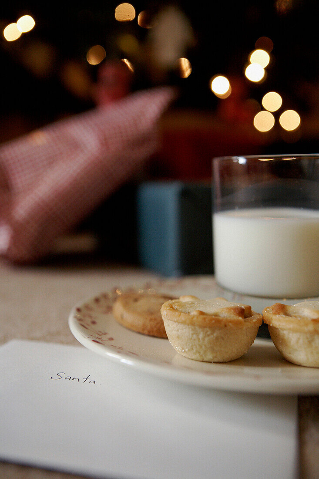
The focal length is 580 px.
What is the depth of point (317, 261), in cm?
41.9
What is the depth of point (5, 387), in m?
0.34
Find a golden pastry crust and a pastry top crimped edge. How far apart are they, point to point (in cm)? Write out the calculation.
Golden pastry crust: at (209, 327), depth ≈ 32.1 cm
Pastry top crimped edge: at (212, 318), depth ≈ 32.1 cm
Difference across the image ≈ 0.5 cm
Depth difference = 32.1 − 32.1 = 0.0 cm
Straight-line distance = √(difference across the image² + depth difference²) = √(0.5² + 0.0²) = 0.5 cm
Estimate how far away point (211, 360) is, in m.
0.33
